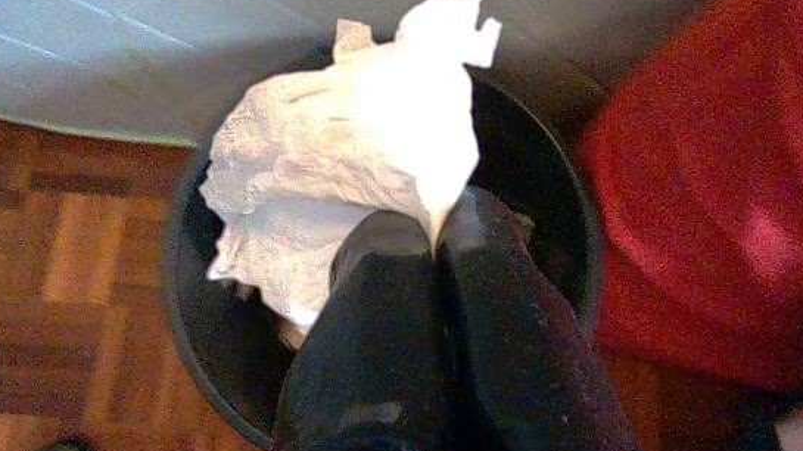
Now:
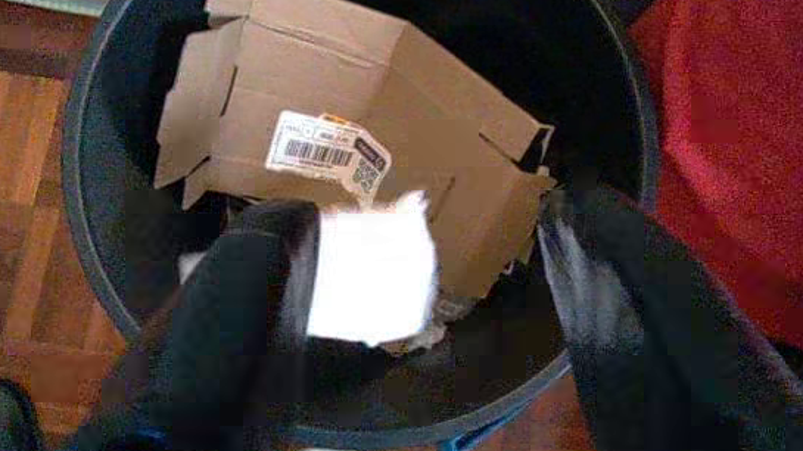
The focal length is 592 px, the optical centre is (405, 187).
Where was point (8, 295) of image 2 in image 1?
[86, 384]
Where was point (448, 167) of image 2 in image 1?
hidden
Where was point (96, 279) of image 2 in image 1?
[190, 371]
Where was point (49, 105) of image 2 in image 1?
[115, 219]
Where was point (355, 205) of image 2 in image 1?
hidden
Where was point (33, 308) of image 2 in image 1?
[108, 395]
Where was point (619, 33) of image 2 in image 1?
[567, 158]
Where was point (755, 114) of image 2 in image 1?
[665, 218]
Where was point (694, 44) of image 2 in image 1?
[619, 168]
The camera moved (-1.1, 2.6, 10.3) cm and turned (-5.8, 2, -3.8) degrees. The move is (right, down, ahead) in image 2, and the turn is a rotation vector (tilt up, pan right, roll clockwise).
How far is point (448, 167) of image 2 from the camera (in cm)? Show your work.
Match in image 1: hidden, so can't triangulate
Estimated depth ~ 39.3 cm
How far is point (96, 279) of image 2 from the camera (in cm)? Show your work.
Match in image 1: (190, 371)
Lens distortion: small
With the camera's turn undone = (190, 371) rotated by (5.8, -2, 3.8) degrees = (162, 294)
Shift in x = 162 - 96 = 66 px
Pixels from centre = 162 - 405 = -243 px
Depth = (focal length * move right - pixels from centre * move ahead) / shift = (592 * (-1.1) - (-243) * 10.3) / 66 = (-651.2 - (-2502.9)) / 66 = 1851.7 / 66 = 28.1 cm
